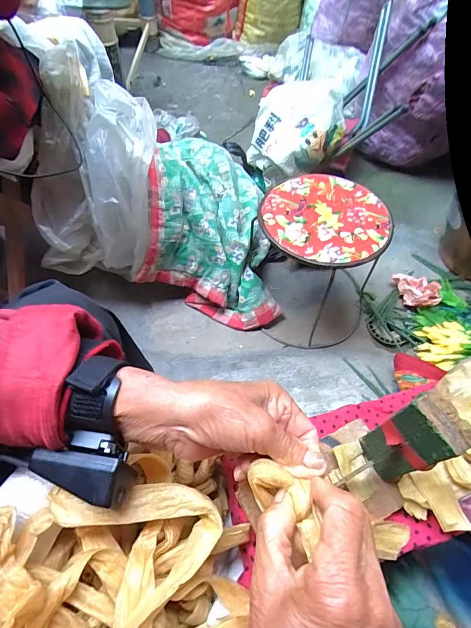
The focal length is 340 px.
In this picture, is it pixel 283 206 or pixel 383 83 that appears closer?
pixel 283 206

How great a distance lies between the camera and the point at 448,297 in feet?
3.163

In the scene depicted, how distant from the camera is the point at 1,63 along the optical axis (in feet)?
2.182

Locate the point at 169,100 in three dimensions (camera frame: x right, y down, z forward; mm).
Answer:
(-287, -923, 1474)

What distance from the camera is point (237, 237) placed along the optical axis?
83.9cm

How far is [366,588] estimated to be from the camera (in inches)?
6.61

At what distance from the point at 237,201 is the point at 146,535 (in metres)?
0.770

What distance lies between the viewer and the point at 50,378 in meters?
0.224

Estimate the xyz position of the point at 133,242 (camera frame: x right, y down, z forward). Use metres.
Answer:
(-0.231, -0.162, 0.773)

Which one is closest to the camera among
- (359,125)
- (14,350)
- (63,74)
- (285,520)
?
(285,520)

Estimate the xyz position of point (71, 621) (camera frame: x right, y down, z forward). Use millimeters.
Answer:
(-118, 222, 246)

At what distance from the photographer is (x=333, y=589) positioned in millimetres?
162

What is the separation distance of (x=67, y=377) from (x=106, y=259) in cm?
66.0

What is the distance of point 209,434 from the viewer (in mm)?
220

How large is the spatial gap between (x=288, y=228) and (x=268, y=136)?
18.66 inches

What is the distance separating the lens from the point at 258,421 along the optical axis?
8.72 inches

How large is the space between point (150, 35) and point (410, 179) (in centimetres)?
126.6

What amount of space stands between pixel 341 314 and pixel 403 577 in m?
0.612

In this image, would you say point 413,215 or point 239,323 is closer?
point 239,323

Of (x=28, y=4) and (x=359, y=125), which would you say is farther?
(x=359, y=125)

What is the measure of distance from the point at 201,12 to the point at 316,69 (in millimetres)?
554

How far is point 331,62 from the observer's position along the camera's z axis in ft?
4.099

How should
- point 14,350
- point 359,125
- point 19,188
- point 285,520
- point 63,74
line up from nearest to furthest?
point 285,520, point 14,350, point 63,74, point 19,188, point 359,125
